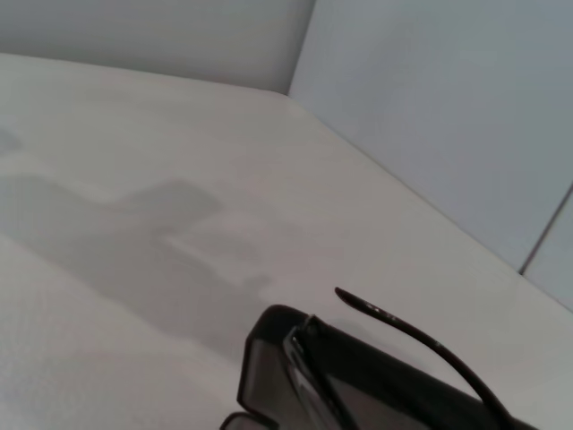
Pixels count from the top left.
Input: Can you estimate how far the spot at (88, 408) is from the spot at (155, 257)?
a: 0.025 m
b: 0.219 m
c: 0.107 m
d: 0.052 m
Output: c
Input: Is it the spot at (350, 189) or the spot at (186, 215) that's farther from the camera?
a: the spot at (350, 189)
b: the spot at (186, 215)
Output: a
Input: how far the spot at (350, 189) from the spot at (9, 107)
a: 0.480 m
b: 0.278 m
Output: b
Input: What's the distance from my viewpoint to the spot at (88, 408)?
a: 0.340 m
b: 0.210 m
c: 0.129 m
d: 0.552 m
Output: b
